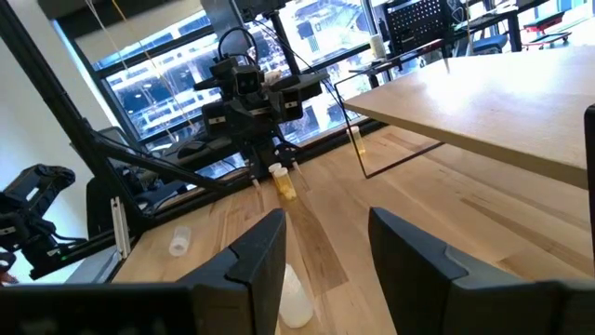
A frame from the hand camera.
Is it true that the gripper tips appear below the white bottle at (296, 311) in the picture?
No.
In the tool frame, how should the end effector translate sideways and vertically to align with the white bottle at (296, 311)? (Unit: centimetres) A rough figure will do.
2 cm to the left, then 20 cm down.
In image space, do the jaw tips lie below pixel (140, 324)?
No.
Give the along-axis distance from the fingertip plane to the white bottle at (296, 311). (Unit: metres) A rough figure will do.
0.14 m.
